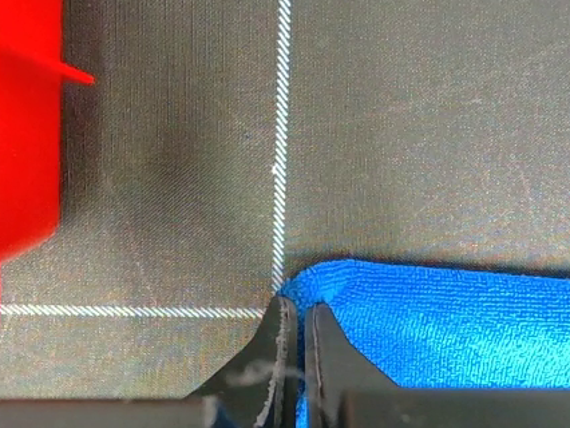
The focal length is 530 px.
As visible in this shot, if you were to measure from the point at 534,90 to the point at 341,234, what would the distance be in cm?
6.7

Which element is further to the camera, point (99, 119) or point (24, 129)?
point (99, 119)

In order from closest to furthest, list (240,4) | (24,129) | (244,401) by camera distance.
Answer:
(244,401) < (24,129) < (240,4)

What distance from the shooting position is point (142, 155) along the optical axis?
0.484 ft

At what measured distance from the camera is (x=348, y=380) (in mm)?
86

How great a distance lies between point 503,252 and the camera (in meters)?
0.15

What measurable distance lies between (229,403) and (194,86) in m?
0.09

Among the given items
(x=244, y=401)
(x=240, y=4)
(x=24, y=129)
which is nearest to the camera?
(x=244, y=401)

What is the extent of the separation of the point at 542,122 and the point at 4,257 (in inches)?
5.55

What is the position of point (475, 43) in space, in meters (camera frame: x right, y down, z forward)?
(0.052, -0.046, 0.144)

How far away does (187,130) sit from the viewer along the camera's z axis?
0.482 feet

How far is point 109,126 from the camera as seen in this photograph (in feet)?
0.48

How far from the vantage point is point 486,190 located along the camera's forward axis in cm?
14.8

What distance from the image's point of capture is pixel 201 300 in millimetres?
152

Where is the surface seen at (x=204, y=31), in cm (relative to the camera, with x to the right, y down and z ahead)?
(-2.1, -4.8, 14.4)

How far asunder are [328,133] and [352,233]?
1.14 inches

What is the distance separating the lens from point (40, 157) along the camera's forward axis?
0.13 meters

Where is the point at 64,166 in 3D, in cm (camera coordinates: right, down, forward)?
(-6.0, -1.3, 14.8)

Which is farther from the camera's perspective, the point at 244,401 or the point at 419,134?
the point at 419,134

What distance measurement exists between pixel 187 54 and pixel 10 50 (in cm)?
5.3

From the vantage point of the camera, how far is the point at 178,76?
145 mm
